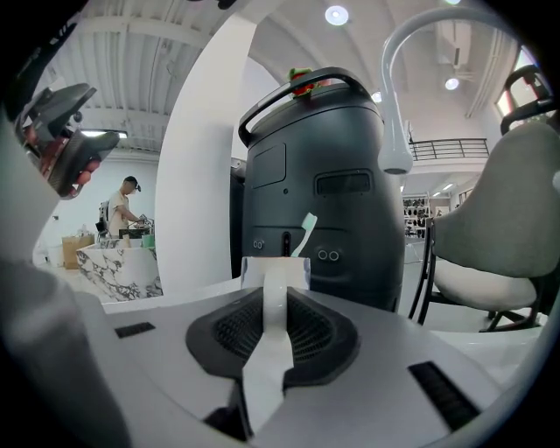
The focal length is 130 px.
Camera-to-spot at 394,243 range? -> 0.236 m
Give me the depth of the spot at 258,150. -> 0.444 m
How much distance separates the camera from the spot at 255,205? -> 0.449 m
